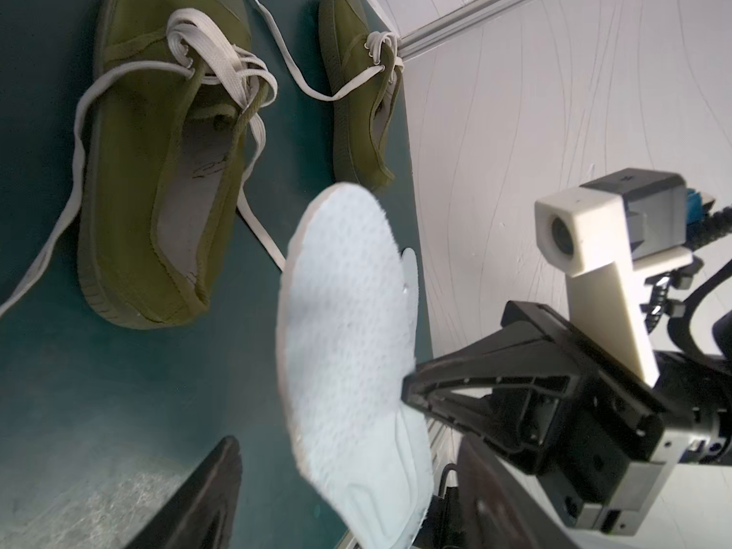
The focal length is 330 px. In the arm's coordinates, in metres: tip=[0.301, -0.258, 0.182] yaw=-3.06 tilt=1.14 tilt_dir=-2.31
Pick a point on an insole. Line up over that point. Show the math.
Insole: at (349, 344)
Spot straight below the gripper: (292, 446)
Error right in the picture ≈ 0.021 m
Error up in the picture ≈ 0.030 m
Picture right, in the arm's axes = (cos(yaw), sin(yaw)) = (cos(-3.06), sin(-3.06)) = (-0.997, -0.082)
Picture up, in the arm's axes = (-sin(yaw), cos(yaw)) = (0.082, -0.997)
Move = error right × picture right + error up × picture up = 0.021 × (-0.997, -0.082) + 0.030 × (0.082, -0.997) = (-0.018, -0.032) m
Target = tip + move = (0.301, -0.258) + (-0.018, -0.032) = (0.283, -0.290) m
Distance to move = √((-0.018)² + (-0.032)²) = 0.037 m
Lined up before moving (within 0.02 m)? 0.037 ≥ 0.02, so no
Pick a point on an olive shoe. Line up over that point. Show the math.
Olive shoe: at (157, 193)
Spot straight below the gripper: (292, 446)
Error right in the picture ≈ -0.003 m
Error up in the picture ≈ 0.106 m
Picture right, in the arm's axes = (cos(yaw), sin(yaw)) = (cos(-3.06), sin(-3.06)) = (-0.997, -0.082)
Picture up, in the arm's axes = (-sin(yaw), cos(yaw)) = (0.082, -0.997)
Move = error right × picture right + error up × picture up = -0.003 × (-0.997, -0.082) + 0.106 × (0.082, -0.997) = (0.012, -0.105) m
Target = tip + move = (0.301, -0.258) + (0.012, -0.105) = (0.313, -0.363) m
Distance to move = √(0.012² + (-0.105)²) = 0.106 m
Lined up before moving (within 0.02 m)? 0.106 ≥ 0.02, so no
